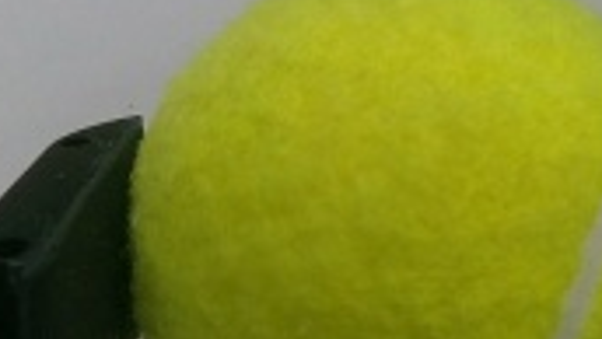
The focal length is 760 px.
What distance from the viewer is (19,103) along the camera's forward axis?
8.83 inches

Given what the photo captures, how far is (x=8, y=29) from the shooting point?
0.787 feet

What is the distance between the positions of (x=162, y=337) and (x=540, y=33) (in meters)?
0.055

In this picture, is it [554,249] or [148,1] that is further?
[148,1]

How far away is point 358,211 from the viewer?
0.073m

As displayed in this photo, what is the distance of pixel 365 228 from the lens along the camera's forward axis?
73mm

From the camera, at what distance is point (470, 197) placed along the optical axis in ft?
0.237

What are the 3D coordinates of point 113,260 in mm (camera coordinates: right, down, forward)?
(-23, 11, 95)

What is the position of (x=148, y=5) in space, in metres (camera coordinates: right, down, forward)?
(-0.048, -0.052, 0.250)

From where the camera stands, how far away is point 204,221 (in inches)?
3.23

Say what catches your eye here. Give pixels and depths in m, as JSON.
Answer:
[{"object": "ball", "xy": [418, 239], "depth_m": 0.072}]

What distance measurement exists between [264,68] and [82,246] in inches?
1.11

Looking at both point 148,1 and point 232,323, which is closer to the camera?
point 232,323

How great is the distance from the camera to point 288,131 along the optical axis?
7.8 centimetres

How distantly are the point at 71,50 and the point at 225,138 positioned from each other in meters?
0.169

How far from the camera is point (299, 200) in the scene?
76 millimetres
